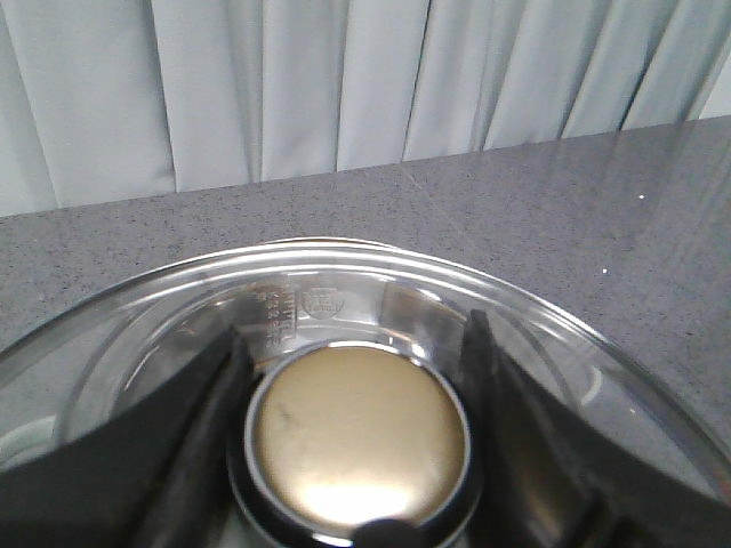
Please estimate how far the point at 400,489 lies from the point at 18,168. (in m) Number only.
0.568

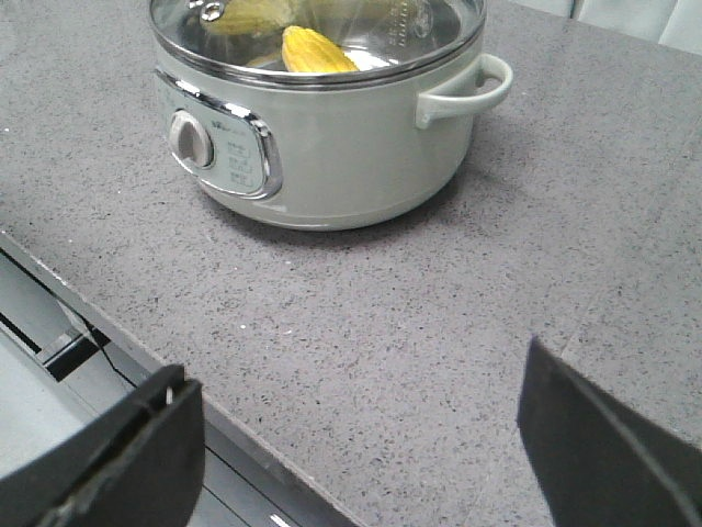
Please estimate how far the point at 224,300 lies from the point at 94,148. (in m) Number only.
0.226

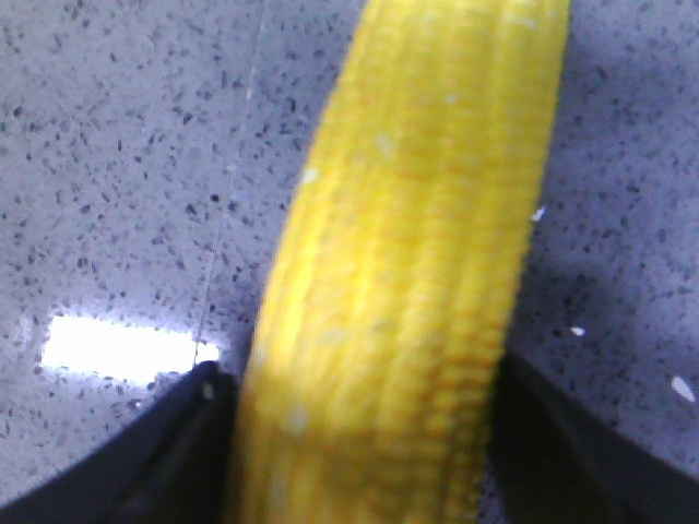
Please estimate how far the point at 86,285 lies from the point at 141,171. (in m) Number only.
0.032

